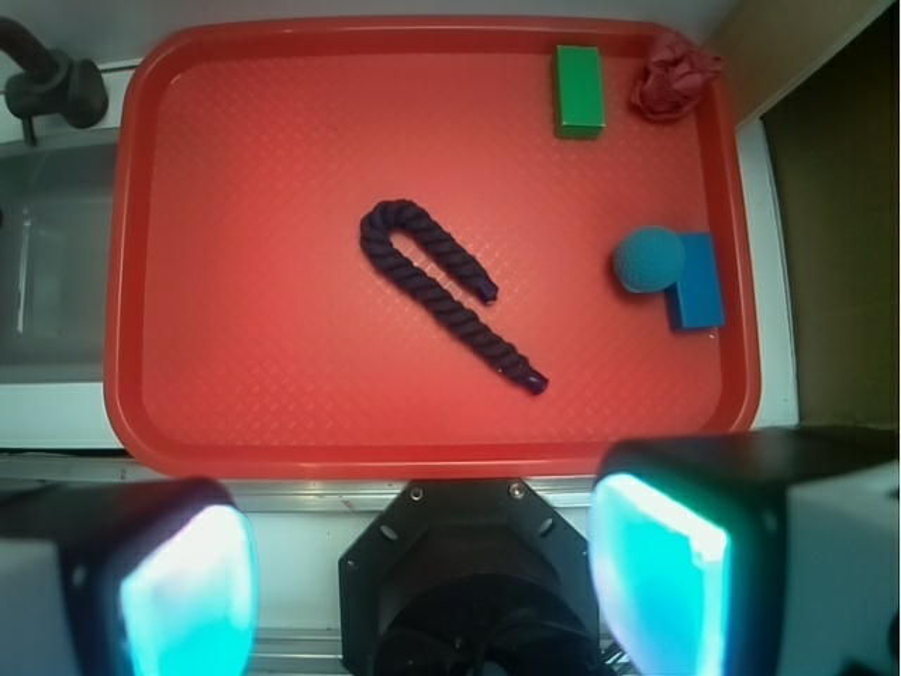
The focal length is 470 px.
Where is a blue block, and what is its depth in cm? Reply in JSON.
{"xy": [697, 282], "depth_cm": 28.9}
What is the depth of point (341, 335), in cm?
29.5
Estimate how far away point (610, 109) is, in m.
0.314
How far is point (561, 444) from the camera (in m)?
0.291
